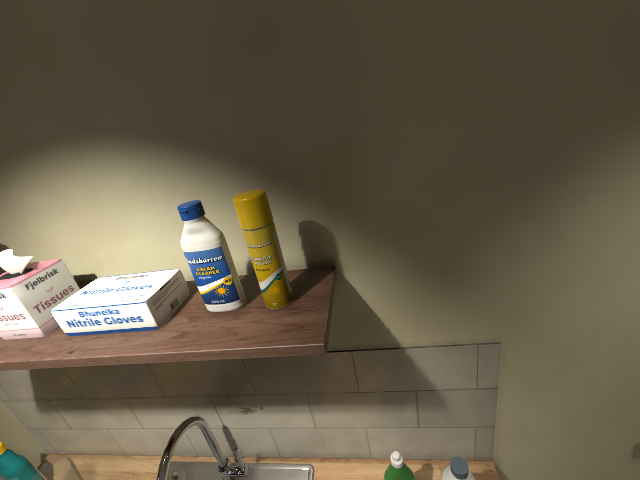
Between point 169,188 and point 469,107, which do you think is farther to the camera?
point 169,188

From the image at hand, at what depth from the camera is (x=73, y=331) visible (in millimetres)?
594

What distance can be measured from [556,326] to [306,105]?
2.335ft

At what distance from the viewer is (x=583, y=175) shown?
531 mm

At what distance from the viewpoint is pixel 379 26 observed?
18.69 inches

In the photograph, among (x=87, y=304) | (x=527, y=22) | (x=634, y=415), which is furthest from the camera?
(x=634, y=415)

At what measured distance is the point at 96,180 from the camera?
0.648 meters

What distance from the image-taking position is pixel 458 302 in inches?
26.40

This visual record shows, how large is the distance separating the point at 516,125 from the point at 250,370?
833mm

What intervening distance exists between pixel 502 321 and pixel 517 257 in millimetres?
164

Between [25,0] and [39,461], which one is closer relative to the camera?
[25,0]

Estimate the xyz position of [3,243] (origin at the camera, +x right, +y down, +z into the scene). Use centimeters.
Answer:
(-79.5, 0.9, 75.3)

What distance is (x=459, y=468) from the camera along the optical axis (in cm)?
68.5

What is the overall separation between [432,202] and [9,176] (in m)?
0.918

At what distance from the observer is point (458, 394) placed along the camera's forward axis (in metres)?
0.780

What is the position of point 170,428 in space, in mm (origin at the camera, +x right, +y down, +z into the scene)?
(-497, 627, 998)

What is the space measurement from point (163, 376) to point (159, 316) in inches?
17.39

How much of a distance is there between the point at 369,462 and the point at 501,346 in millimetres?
566

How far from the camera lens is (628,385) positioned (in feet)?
2.335

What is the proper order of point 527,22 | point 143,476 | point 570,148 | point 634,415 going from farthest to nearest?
point 143,476
point 634,415
point 570,148
point 527,22

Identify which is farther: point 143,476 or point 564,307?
point 143,476

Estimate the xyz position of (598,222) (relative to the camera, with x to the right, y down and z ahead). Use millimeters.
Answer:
(522, -33, 562)

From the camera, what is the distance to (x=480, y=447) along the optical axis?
0.857 metres
